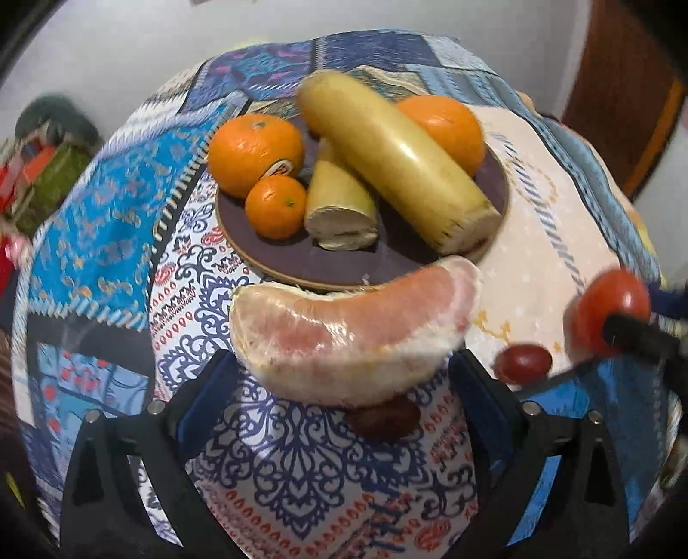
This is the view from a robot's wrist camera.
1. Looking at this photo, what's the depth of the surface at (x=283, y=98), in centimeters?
Somewhere near 27.3 cm.
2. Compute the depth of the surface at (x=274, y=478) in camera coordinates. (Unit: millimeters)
Somewhere near 84 mm.
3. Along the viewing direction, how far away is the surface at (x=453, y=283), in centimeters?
Somewhere near 9.1 cm.
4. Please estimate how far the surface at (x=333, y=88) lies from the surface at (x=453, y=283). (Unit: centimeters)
roughly 10.0 cm
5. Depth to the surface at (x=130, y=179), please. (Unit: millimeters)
About 177 mm from the camera.
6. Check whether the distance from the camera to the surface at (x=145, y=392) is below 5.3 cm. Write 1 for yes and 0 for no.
0
